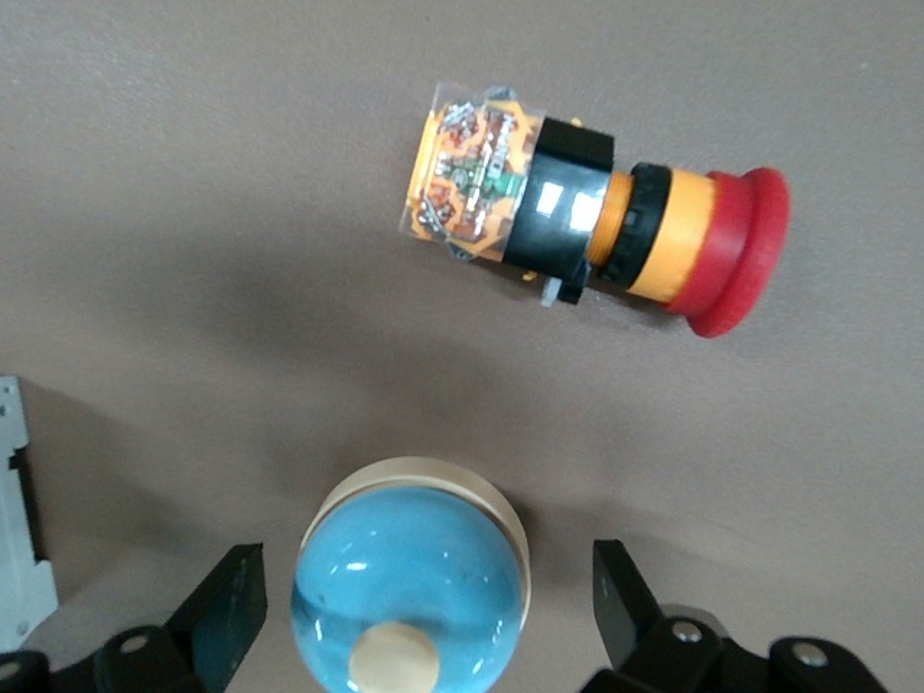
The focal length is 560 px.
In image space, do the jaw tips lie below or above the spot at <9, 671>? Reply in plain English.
In the image, the jaw tips are above the spot at <9, 671>.
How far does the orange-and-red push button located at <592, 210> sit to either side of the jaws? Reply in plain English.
36 mm right or so.
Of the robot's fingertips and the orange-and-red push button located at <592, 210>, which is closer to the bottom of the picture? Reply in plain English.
The robot's fingertips are nearer the bottom of the picture than the orange-and-red push button located at <592, 210>.
